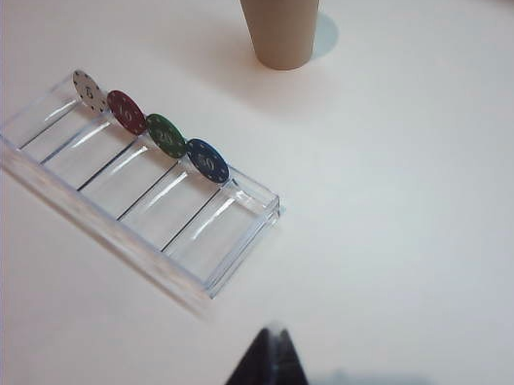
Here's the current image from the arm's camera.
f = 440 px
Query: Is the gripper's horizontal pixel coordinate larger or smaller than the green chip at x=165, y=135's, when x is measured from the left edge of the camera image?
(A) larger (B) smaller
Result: A
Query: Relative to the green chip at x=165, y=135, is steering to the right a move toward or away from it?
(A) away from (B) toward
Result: A
